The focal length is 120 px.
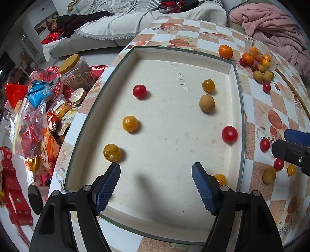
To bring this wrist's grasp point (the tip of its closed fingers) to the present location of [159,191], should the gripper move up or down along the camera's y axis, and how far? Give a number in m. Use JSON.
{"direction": "down", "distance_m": 0.039}

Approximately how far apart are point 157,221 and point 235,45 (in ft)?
1.62

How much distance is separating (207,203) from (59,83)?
2.404ft

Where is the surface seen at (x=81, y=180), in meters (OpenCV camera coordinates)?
(-0.114, 0.074, 0.147)

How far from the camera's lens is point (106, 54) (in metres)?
1.17

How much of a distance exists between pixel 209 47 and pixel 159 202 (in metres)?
0.37

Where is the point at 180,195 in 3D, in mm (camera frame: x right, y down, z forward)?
(30, 78, 132)

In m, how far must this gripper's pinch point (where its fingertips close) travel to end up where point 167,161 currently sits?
0.02

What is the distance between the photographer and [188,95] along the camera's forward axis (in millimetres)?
181

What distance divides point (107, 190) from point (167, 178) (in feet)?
0.27

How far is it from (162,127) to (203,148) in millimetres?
62

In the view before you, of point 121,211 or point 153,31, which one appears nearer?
point 121,211

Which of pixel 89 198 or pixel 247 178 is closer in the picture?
pixel 89 198

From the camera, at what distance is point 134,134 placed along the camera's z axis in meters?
0.17

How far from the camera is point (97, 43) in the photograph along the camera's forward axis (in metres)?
0.95

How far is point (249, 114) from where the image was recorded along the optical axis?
0.16m

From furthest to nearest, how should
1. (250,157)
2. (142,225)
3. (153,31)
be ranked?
(153,31) > (250,157) > (142,225)

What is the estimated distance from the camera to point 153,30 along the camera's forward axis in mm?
298

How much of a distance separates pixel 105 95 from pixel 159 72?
4.33 inches

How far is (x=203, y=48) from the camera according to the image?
0.776 feet

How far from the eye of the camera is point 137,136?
16.4cm

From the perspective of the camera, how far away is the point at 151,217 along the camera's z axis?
0.410ft

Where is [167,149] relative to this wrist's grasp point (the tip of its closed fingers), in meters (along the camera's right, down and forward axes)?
(0.015, -0.013, 0.023)

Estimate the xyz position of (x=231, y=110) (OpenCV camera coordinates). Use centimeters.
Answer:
(12.5, -3.6, 16.6)

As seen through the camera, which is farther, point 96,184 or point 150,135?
point 150,135

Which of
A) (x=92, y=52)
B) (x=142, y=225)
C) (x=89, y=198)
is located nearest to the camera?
(x=89, y=198)

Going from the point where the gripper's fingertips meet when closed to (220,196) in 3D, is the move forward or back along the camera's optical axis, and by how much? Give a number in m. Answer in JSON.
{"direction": "back", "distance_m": 0.064}
